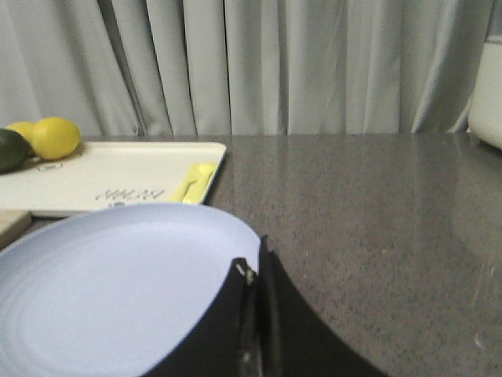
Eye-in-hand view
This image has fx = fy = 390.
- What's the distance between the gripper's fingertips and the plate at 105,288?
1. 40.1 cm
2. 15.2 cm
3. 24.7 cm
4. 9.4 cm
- 3
